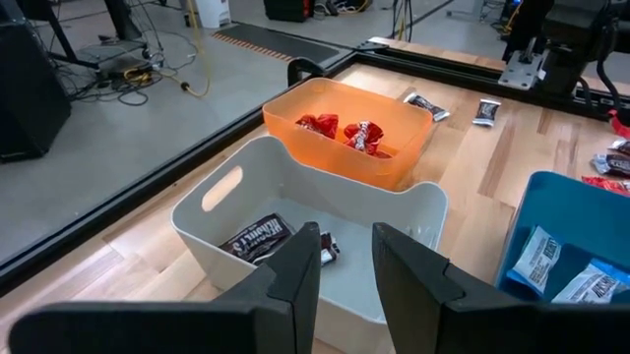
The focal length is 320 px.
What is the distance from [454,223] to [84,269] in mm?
371

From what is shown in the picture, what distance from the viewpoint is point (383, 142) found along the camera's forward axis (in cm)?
43.7

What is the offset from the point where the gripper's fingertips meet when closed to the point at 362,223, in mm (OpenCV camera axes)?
(36, 26, 218)

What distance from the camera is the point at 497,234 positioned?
328mm

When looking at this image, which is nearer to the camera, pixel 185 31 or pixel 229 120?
pixel 229 120

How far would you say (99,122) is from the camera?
2.16m

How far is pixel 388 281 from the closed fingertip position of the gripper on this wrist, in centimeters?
2.6

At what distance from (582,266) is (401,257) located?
32.0 cm

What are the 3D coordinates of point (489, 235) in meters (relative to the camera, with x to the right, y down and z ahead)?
(0.178, 0.058, 0.328)

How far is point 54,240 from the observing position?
30.5 centimetres

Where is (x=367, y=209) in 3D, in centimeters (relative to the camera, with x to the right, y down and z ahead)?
(4.9, 3.0, 31.4)

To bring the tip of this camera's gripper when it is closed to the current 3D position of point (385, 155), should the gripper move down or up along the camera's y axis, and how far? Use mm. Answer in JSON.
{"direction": "up", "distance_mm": 50}

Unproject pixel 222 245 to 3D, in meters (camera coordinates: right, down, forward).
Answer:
(-0.085, 0.059, 0.287)

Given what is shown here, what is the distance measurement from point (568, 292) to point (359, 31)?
150.51 inches

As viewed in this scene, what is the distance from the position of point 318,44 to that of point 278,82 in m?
0.95

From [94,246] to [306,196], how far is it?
8.70 inches

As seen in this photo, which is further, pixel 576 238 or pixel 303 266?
pixel 576 238

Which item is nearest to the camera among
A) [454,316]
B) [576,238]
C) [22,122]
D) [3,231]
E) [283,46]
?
[454,316]

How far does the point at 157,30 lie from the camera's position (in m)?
3.70

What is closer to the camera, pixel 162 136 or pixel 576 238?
pixel 576 238

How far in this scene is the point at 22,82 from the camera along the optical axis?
1.80 meters

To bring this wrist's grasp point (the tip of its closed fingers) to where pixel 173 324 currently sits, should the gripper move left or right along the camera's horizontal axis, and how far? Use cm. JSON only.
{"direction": "left", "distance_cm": 2.6}

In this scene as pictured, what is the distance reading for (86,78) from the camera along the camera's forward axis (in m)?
2.63

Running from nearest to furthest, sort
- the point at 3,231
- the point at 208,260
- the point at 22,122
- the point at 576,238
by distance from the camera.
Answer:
the point at 208,260, the point at 576,238, the point at 3,231, the point at 22,122

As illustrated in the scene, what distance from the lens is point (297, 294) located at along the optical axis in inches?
2.44

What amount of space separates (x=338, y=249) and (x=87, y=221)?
0.26m

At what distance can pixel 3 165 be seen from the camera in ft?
5.89
